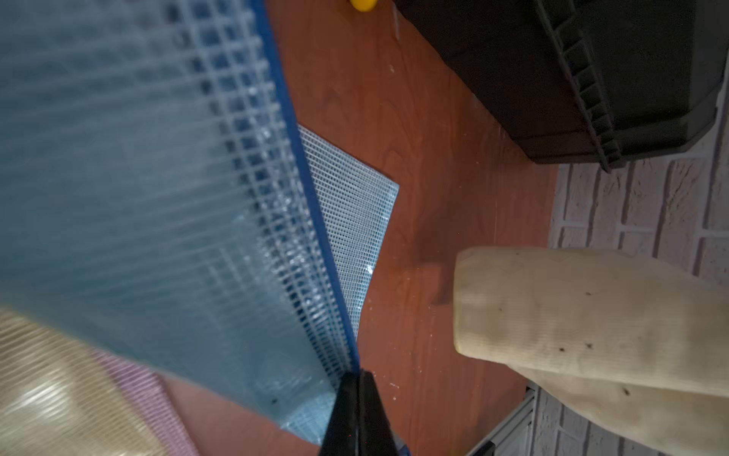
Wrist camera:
In the real scene, pixel (508, 105) and pixel (362, 172) are separated by 21 cm, point to point.
Looking through the camera, pixel (634, 236) is about 48 cm away.
Of pixel (362, 172) and pixel (508, 105), the camera is closer to pixel (362, 172).
